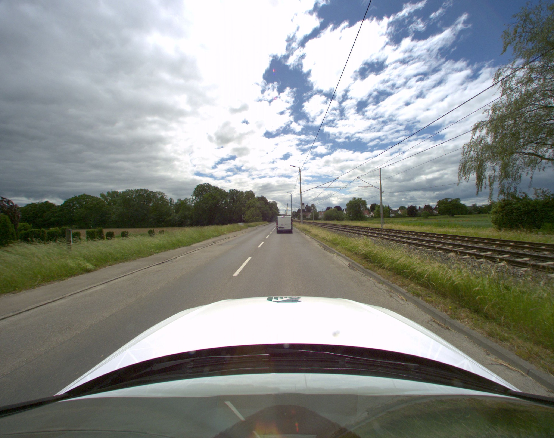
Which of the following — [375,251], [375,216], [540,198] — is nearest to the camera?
[375,251]

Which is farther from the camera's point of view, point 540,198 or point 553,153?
point 553,153

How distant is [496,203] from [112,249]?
30.2m

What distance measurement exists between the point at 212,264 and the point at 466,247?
1160cm

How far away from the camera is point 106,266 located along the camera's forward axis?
7.85 meters

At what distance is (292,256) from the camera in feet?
28.0

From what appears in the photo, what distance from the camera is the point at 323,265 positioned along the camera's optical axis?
7.04m

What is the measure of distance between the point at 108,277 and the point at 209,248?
6.38 m

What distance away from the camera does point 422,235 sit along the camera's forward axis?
15700mm

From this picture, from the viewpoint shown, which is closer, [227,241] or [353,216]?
[227,241]

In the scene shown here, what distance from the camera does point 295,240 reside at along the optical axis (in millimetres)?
15856

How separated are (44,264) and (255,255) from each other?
22.4 feet

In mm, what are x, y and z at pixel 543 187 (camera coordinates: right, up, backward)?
(20659, 2329, -16311)

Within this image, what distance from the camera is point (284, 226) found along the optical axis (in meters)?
22.7

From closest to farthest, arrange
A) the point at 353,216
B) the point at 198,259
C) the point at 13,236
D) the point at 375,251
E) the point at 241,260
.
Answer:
1. the point at 375,251
2. the point at 241,260
3. the point at 198,259
4. the point at 13,236
5. the point at 353,216

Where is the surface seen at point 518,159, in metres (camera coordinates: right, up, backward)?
(19.08, 4.61, -16.66)

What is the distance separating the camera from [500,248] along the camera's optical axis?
9276 mm

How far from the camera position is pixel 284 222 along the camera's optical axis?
22761 millimetres

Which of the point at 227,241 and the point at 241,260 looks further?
the point at 227,241

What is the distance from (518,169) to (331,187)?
1791 cm

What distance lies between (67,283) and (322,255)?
839 cm

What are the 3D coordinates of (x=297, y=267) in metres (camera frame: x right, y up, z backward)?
(0.52, -1.56, -6.57)

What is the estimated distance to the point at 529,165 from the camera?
15063 mm
